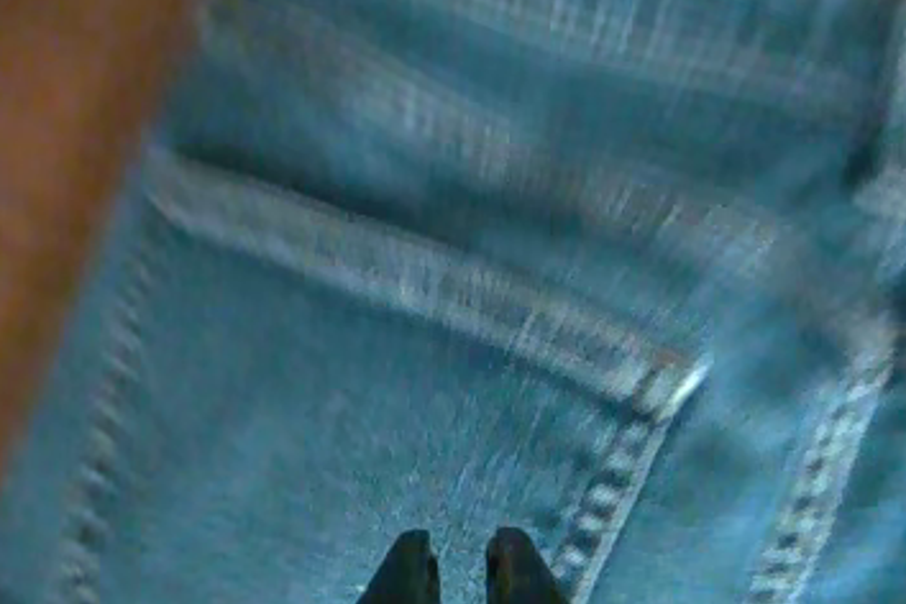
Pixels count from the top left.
1. How far am I from the jeans @ <415, 380>, measured at the fingertips, in centimeters? Return JSON.
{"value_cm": 9.9}
